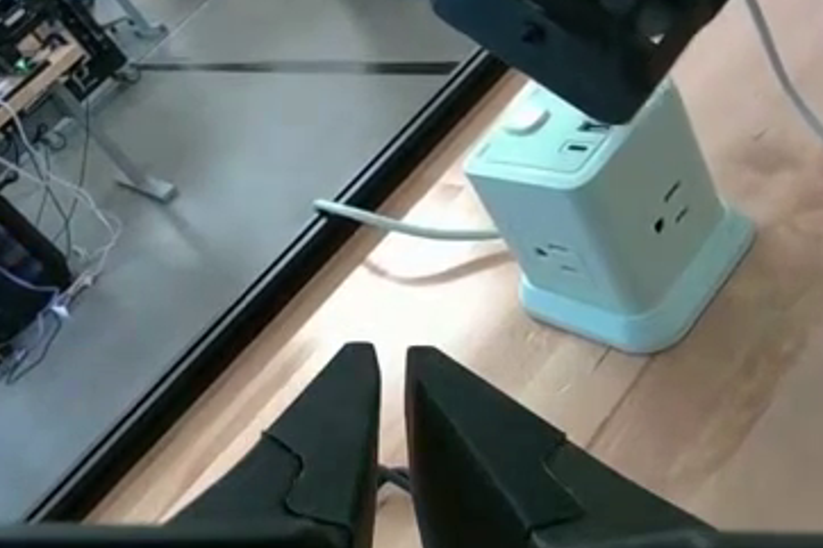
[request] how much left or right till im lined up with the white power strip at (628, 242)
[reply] Something like 10.2 centimeters right.
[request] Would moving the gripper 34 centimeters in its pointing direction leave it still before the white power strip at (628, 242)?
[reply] no
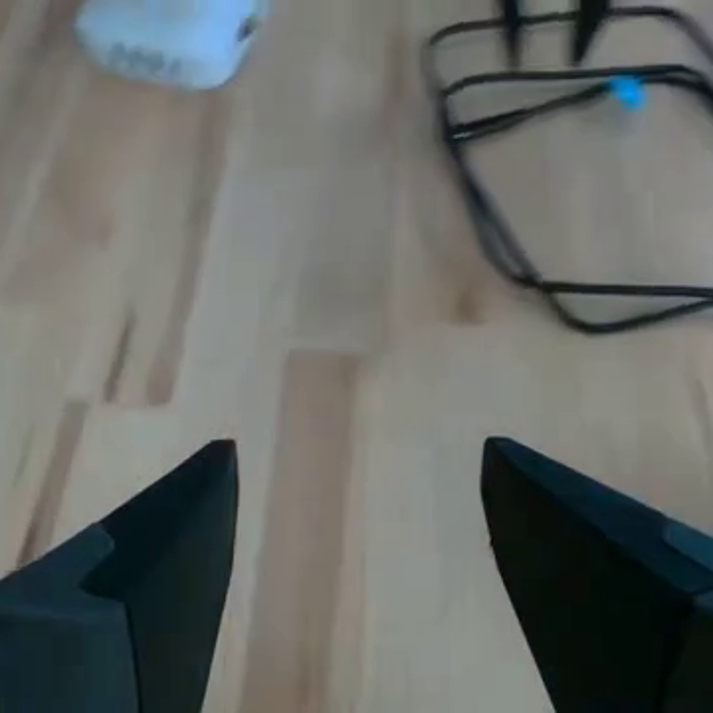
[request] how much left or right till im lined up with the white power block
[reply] Something like 8.0 centimeters left.
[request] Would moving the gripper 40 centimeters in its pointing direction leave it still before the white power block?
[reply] no
